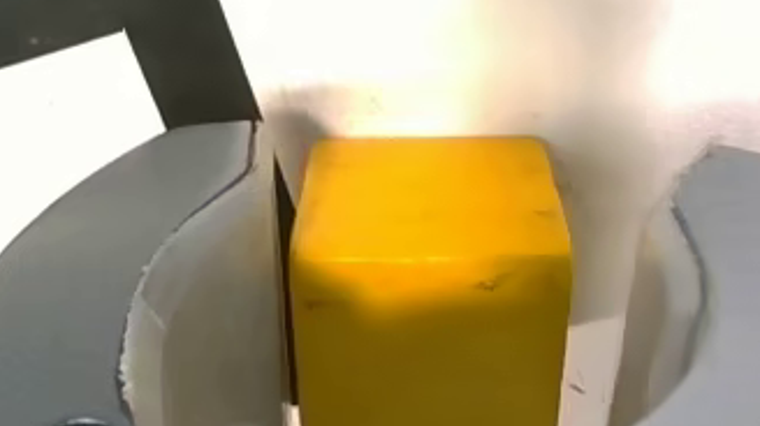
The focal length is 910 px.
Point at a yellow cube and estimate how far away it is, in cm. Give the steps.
Pixel: (427, 241)
Edges: (293, 302), (568, 302)
Size in pixels = 568 − 293 = 275 px
Real size ≈ 3.7 cm
Depth = focal length × real size / size in pixels = 910 × 3.7 / 275 = 12.2 cm
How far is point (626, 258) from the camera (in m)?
0.166
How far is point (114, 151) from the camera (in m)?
0.171
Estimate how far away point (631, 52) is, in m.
0.148
